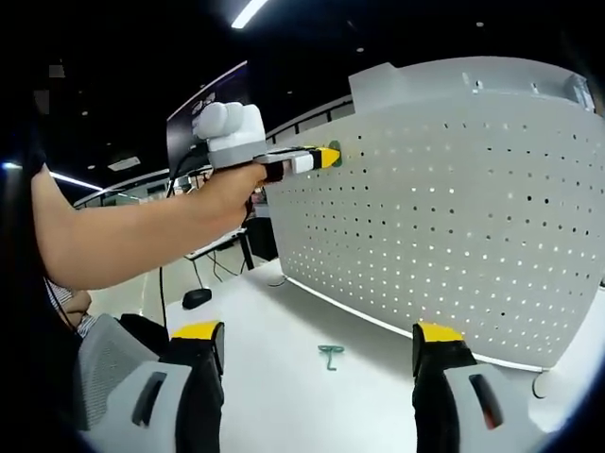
500 mm — is the surface at 243,325 closer than that to the camera?
A. Yes
B. No
A.

Report the depth value at the surface at 316,289.
A. 476 mm
B. 258 mm
C. 880 mm
A.

In this photo, does the surface at 412,388 lie less than 90 mm from the point the shot was taken from?
A. No
B. Yes
A.

By how much does the camera's distance to the surface at 172,293 exceed its distance to the surface at 146,248?
A. 4017 mm
B. 1938 mm
B.

The surface at 184,107 further away than the surface at 392,93?
A. No
B. Yes
A.

Now find how far the surface at 243,325 is from the surface at 172,293.
A. 407 mm
B. 2506 mm
C. 746 mm
D. 1367 mm
B.

